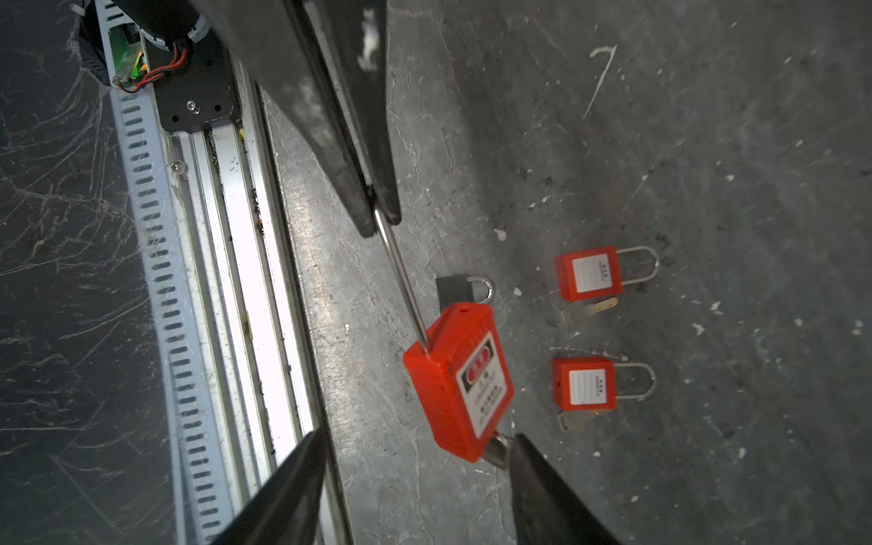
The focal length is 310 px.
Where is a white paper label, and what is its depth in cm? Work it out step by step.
Location: (588, 379)
Edges: (569, 388), (605, 386)
Size in the image = sqrt((605 - 569)^2 + (388 - 386)^2) = 36 px
Real size ≈ 3.1 cm
Distance = focal length * real size / size in the image = 310 * 3.1 / 36 = 26.7 cm
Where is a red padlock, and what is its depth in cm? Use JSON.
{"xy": [461, 381], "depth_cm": 11.7}
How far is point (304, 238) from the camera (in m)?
0.29
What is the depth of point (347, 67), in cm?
7.4
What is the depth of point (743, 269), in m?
0.28
